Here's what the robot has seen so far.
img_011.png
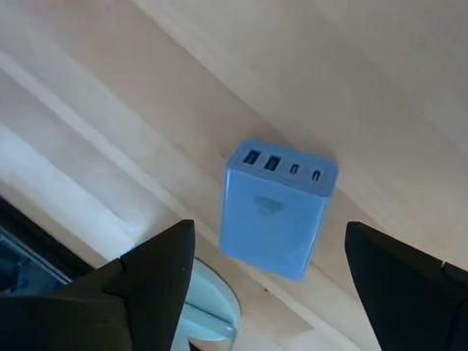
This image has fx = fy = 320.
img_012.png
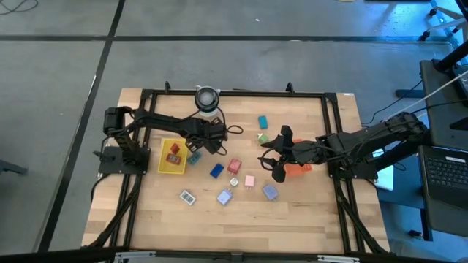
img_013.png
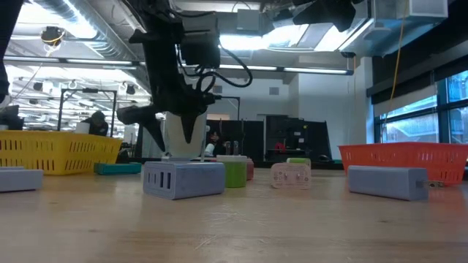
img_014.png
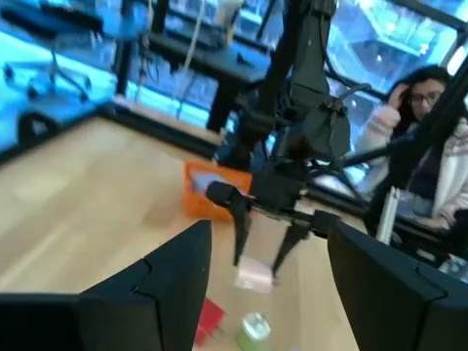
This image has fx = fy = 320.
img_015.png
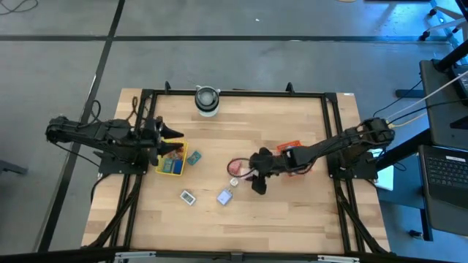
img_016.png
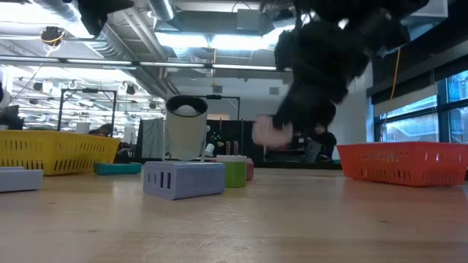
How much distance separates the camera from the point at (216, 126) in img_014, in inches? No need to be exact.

48

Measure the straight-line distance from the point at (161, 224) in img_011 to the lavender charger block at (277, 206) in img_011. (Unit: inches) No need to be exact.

4

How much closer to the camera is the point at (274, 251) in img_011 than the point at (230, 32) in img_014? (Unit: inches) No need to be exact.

52

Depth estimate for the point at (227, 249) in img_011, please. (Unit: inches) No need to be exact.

6

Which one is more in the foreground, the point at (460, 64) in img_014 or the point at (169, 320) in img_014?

point at (169, 320) in img_014

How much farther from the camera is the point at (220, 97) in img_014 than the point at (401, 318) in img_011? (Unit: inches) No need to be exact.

43

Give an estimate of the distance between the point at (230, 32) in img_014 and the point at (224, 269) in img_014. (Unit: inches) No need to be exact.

49

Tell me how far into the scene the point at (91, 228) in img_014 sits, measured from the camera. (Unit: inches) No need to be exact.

19

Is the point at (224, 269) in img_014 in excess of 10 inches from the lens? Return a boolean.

true

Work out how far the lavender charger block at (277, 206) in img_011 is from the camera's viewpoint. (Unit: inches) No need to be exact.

5

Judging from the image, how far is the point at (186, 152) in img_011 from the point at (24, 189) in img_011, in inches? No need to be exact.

7

